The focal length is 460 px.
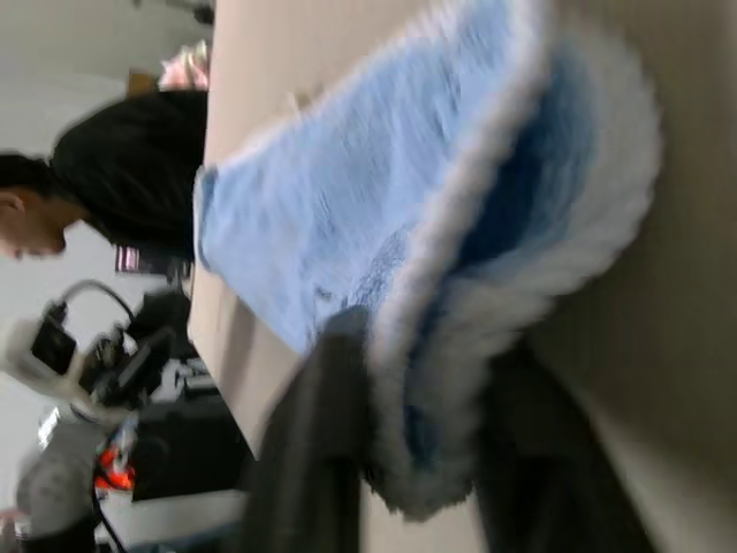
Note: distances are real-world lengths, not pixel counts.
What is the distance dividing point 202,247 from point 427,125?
0.833ft

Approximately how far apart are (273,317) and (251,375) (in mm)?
160

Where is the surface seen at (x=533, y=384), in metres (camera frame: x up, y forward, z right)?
(-0.015, 0.061, 0.023)

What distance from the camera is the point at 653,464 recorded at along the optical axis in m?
0.077

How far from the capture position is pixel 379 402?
0.209 ft

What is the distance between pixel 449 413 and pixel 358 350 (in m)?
0.016

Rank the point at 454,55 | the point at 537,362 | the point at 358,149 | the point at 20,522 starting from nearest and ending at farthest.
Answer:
the point at 537,362
the point at 454,55
the point at 358,149
the point at 20,522

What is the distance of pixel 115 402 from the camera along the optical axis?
40.4 cm

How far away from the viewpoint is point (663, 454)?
0.249 feet

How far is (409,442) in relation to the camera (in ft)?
0.215

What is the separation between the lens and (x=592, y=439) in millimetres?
61

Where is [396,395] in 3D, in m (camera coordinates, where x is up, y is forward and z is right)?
(-0.017, 0.064, 0.005)

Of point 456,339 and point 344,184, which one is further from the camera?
point 344,184

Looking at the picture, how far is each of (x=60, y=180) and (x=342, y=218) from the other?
1.035 metres

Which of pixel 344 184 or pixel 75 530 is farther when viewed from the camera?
pixel 75 530

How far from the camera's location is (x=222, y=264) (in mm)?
280

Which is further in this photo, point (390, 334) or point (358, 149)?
point (358, 149)

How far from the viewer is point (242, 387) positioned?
373 mm

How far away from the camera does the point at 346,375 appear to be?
0.064 meters

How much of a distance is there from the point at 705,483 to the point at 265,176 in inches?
7.64

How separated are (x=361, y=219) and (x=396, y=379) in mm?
76

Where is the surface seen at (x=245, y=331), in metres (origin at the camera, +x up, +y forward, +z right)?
(-0.045, 0.368, -0.094)

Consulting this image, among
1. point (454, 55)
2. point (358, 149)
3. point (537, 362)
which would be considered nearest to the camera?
point (537, 362)
